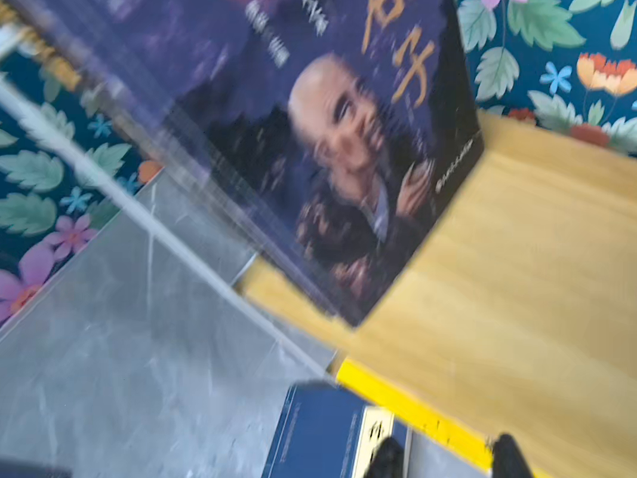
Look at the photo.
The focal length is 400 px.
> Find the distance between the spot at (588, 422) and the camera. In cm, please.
16.8 cm
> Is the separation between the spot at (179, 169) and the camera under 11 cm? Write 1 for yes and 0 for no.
0
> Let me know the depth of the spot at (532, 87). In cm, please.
38.1 cm
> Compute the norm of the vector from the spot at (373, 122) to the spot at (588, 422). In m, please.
0.172 m
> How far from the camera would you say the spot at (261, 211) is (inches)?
7.0 in
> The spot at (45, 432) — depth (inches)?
20.2 in
